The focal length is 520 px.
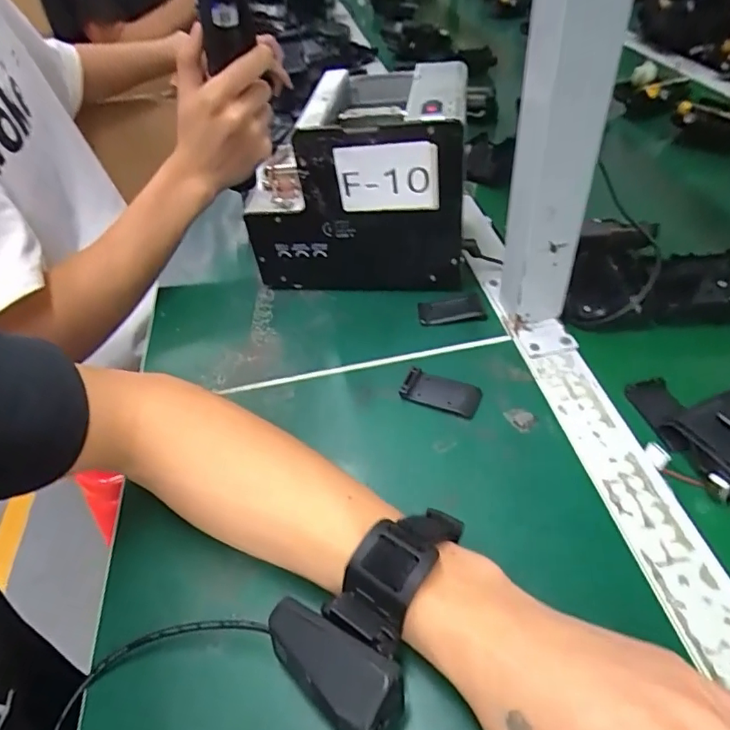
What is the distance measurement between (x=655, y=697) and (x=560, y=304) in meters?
0.276

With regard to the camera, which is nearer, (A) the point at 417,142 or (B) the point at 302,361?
(A) the point at 417,142

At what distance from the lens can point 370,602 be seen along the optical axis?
0.246 metres

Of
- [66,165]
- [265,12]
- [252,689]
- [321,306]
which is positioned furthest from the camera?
[265,12]

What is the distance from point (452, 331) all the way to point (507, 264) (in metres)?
0.078

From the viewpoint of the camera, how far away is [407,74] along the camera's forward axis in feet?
1.483

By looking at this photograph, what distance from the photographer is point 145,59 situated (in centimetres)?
77.5

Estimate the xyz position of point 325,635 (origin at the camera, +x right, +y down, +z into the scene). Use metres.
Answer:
(-0.018, 0.123, 0.237)

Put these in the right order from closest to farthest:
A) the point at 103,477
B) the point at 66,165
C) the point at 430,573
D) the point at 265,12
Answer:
1. the point at 430,573
2. the point at 66,165
3. the point at 103,477
4. the point at 265,12

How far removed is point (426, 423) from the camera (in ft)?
1.202

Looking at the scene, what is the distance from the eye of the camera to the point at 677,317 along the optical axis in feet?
1.346

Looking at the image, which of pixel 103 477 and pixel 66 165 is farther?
pixel 103 477

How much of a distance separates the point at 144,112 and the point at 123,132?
2.73 inches

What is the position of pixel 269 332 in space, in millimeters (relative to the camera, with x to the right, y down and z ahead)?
(-81, -27, 443)

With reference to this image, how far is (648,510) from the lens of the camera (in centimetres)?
30.7

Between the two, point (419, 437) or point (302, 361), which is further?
point (302, 361)

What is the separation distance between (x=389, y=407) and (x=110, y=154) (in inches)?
32.77

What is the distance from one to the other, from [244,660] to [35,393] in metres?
0.178

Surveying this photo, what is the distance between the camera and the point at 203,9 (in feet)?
1.402

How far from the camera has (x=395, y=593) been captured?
0.238 metres

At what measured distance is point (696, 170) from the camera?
659 millimetres

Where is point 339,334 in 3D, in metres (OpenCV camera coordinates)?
(-0.021, -0.025, 0.433)

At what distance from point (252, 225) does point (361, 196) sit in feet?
0.333
